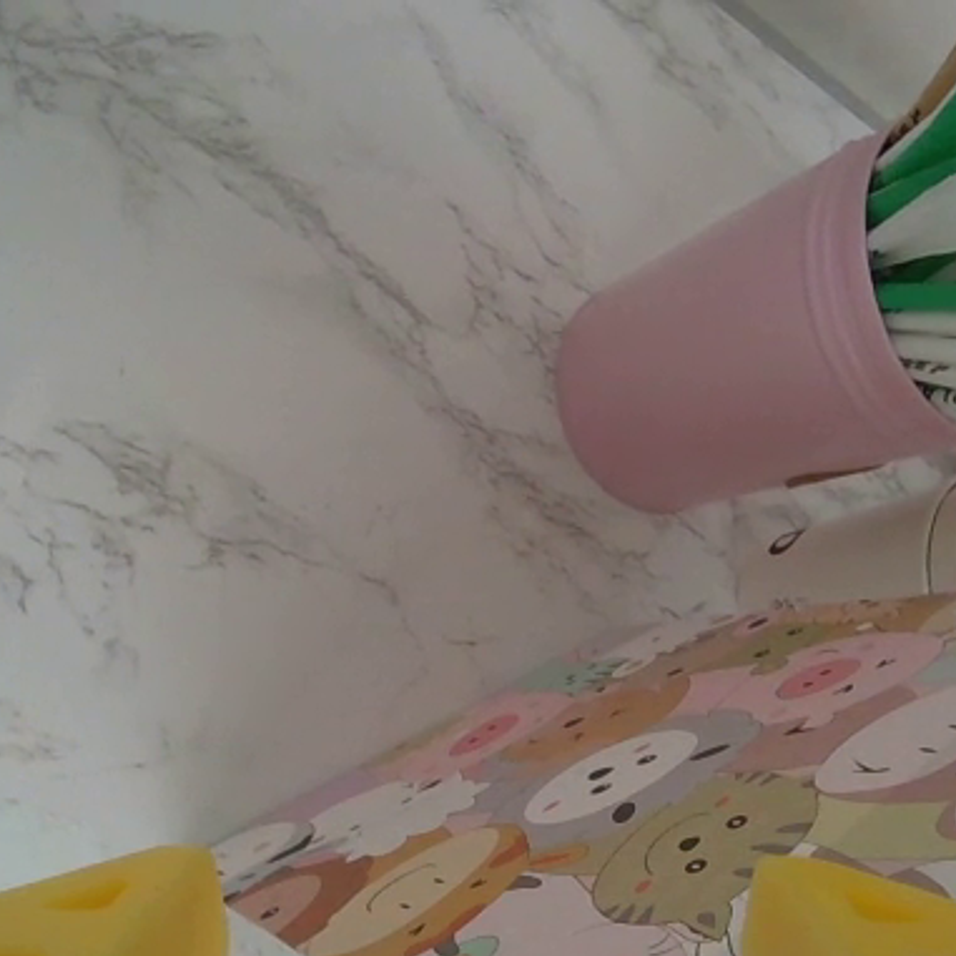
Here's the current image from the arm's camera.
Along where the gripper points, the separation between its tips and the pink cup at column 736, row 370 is 27.2 centimetres.
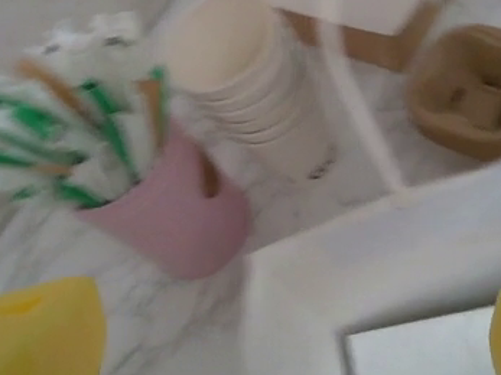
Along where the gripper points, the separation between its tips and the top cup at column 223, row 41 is 32.6 centimetres.
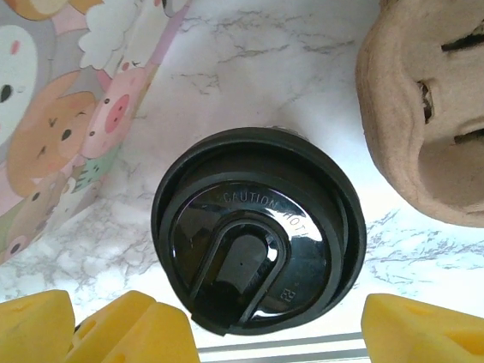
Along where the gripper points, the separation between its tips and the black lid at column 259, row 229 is 3.5 centimetres.
